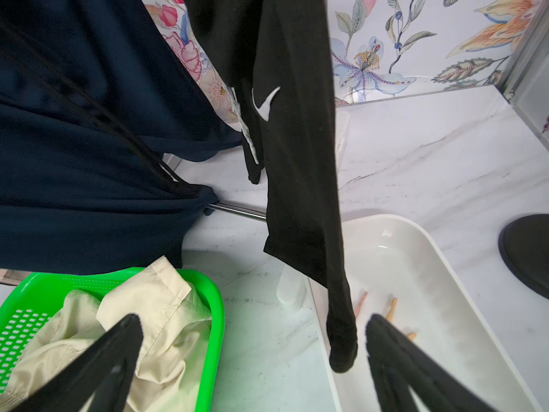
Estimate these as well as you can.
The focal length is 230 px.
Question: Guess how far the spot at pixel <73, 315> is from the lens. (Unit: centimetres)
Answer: 33.8

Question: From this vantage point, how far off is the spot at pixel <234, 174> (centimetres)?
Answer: 52.1

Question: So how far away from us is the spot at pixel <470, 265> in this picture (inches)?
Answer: 13.7

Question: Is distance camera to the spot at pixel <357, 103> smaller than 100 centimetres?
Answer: yep

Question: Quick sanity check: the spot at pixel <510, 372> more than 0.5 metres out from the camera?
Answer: nope

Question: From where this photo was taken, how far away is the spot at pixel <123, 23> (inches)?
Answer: 9.9

